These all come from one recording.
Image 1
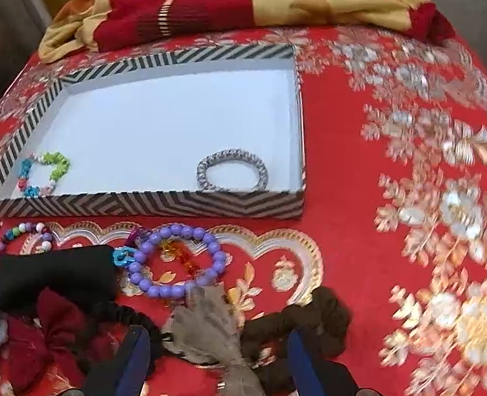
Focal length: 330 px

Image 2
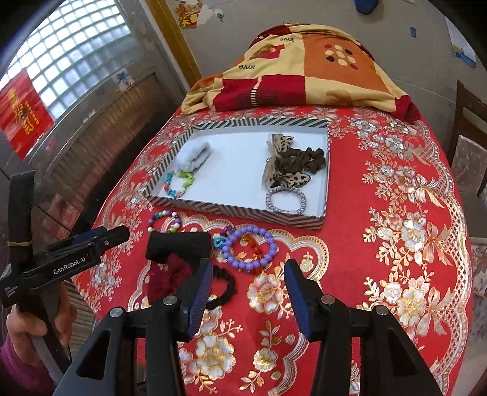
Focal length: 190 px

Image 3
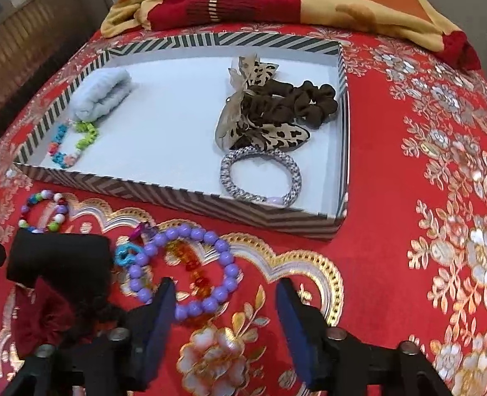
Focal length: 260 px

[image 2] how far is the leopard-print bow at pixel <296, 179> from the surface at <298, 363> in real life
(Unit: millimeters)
They're about 265 mm apart.
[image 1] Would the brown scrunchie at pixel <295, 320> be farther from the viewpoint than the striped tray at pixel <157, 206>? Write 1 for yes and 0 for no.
0
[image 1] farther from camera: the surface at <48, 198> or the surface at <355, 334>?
The surface at <48, 198> is farther.
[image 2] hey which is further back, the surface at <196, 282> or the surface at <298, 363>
That would be the surface at <298, 363>.
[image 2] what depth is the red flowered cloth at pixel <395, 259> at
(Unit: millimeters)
The red flowered cloth at pixel <395, 259> sits about 186 mm away.
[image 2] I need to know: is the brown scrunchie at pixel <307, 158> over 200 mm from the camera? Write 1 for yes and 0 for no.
1
